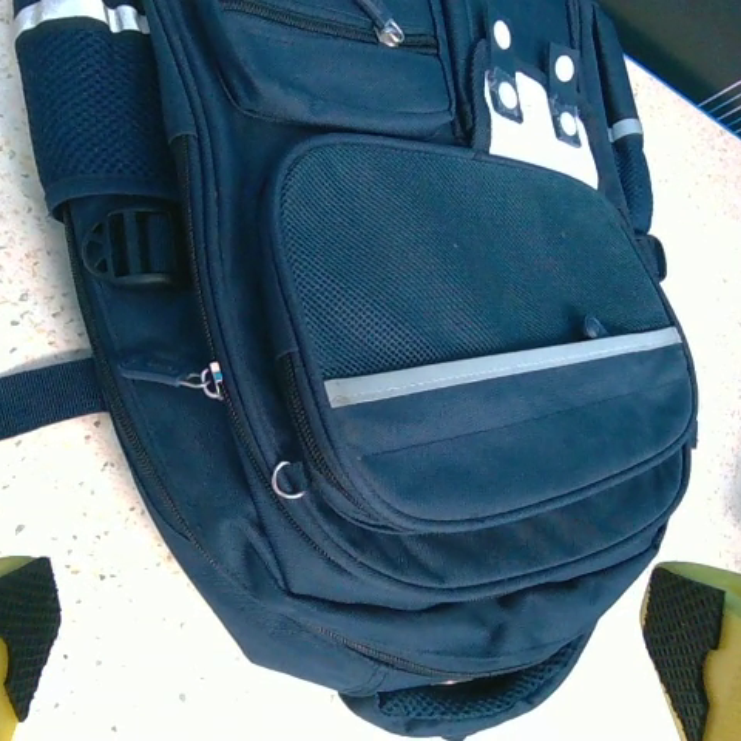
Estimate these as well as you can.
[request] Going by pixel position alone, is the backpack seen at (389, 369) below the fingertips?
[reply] no
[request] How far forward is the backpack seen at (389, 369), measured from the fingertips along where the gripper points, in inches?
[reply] 5
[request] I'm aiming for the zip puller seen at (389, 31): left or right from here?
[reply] right
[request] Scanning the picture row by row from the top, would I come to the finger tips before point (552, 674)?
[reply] yes
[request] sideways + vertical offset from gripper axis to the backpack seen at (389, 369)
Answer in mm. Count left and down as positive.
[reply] -15, 22
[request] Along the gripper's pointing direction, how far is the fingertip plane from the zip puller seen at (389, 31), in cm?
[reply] 24
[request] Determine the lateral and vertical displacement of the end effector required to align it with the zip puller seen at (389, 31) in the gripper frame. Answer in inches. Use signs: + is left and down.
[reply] -1, -3
